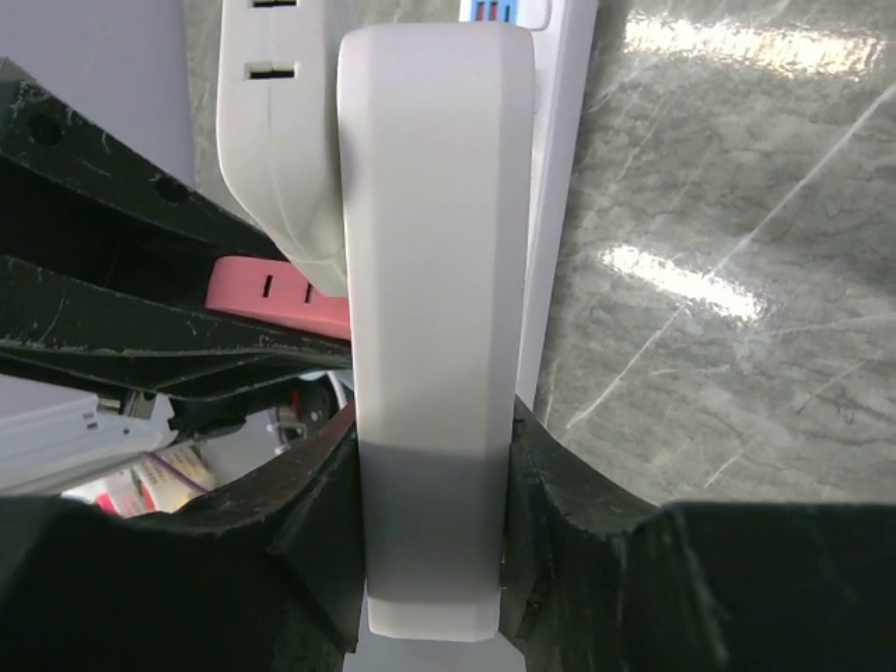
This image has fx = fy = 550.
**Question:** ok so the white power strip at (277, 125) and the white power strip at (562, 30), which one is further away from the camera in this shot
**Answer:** I'd go with the white power strip at (562, 30).

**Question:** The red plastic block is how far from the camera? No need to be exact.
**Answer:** About 168 mm from the camera.

